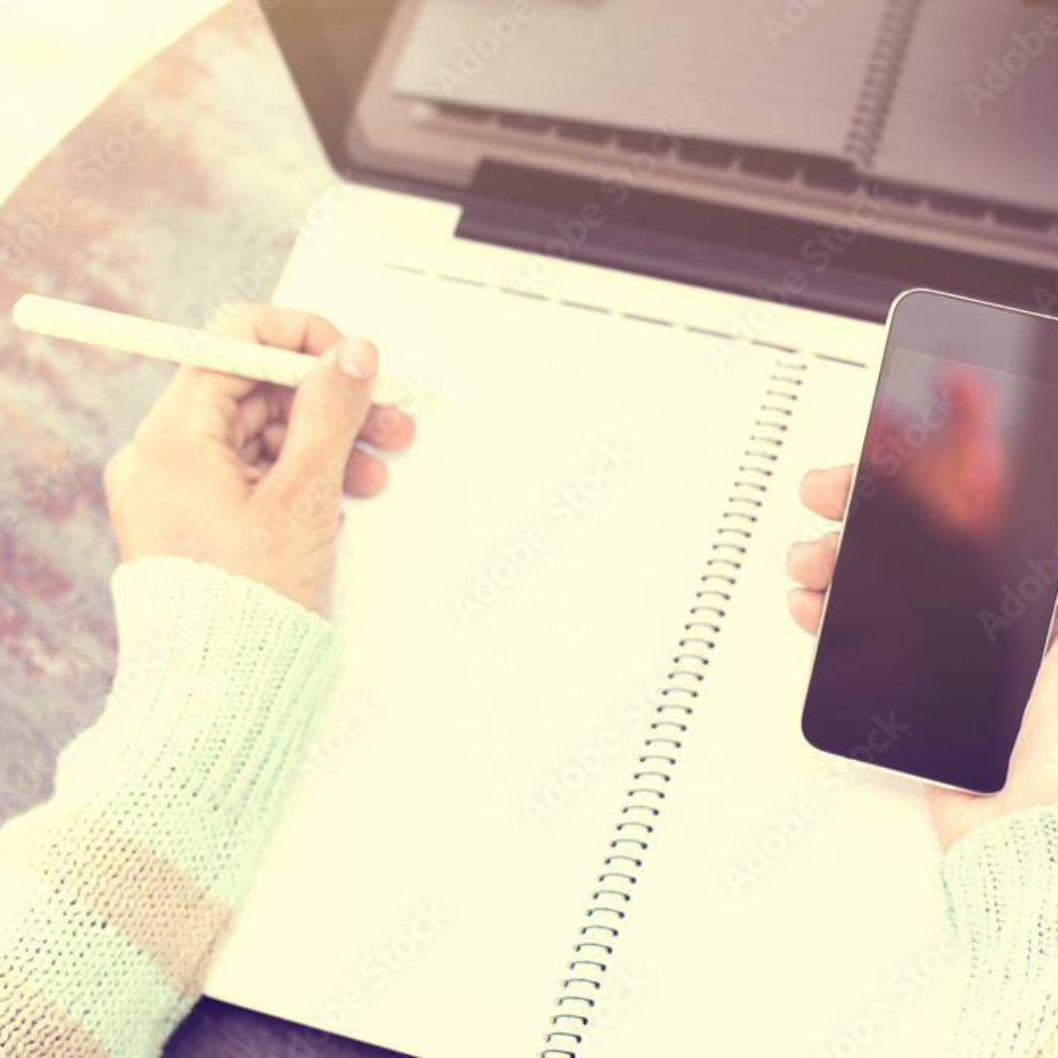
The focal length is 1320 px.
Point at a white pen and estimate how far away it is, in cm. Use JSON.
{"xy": [191, 348], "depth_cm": 39.4}
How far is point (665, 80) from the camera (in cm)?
37.1
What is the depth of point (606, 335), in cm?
41.6
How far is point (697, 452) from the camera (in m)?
0.404
